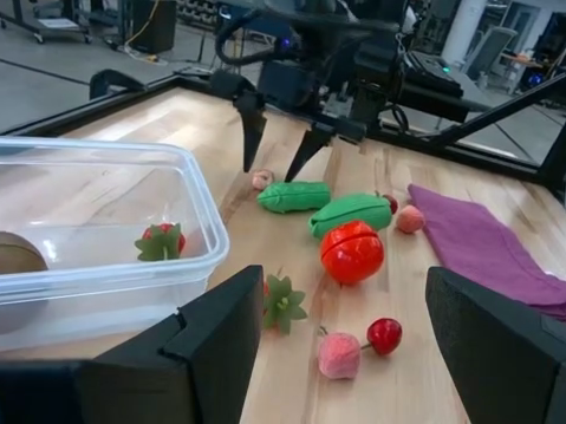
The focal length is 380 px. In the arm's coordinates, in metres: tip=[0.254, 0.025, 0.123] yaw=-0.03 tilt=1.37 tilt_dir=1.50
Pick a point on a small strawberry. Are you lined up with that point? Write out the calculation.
Small strawberry: pixel (164, 241)
Spot straight below the gripper: below the picture
Gap right in the picture ≈ -0.096 m
Gap up in the picture ≈ 0.147 m
Picture right, in the arm's axes = (cos(yaw), sin(yaw)) = (cos(-0.03), sin(-0.03)) = (1.000, -0.030)
Picture up, in the arm's axes = (-sin(yaw), cos(yaw)) = (0.030, 1.000)
Move = gap right × picture right + gap up × picture up = -0.096 × (1.000, -0.030) + 0.147 × (0.030, 1.000) = (-0.092, 0.150) m
New position = tip + move = (0.254, 0.025) + (-0.092, 0.150) = (0.162, 0.175) m
Length of the move = √((-0.092)² + 0.150²) = 0.176 m
Lined up (within 0.02 m)? 0.176 ≥ 0.02, so no
